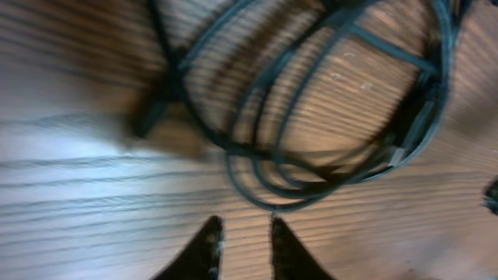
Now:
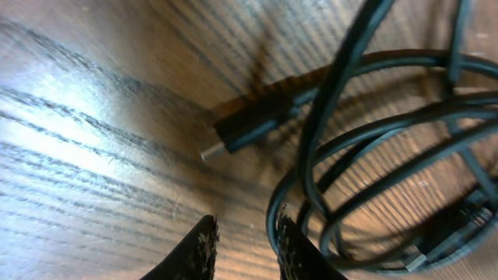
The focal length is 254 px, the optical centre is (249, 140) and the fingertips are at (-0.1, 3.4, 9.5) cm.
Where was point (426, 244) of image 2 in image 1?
[399, 137]
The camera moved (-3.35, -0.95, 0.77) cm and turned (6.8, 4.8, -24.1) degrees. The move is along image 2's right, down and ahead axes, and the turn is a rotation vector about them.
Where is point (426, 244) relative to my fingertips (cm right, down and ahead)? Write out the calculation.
In image 1: (399, 137)
Lens distortion: small
Corrected for the turn = (399, 137) rotated by (-6.8, -4.8, 24.1) degrees = (357, 222)
Disparity in x = 357 − 426 = -69 px
Pixels from centre = 357 − 249 = 108 px
Depth = (focal length × move right − pixels from centre × move ahead) ÷ disparity = (254 × (-3.35) − 108 × 0.77) ÷ (-69) = (-850.9 − 83.16) ÷ (-69) = -934.06 ÷ (-69) = 13.5 cm
Right of the camera ≈ 9.6 cm
Down from the camera ≈ 5.6 cm
From the fingertips = (right, down, depth) − fingertips = (9.6, 5.6, 13.5) − (-0.1, 3.4, 9.5) = (9.7, 2.2, 4.0) cm
If I closed now, would that point be between the fingertips? no
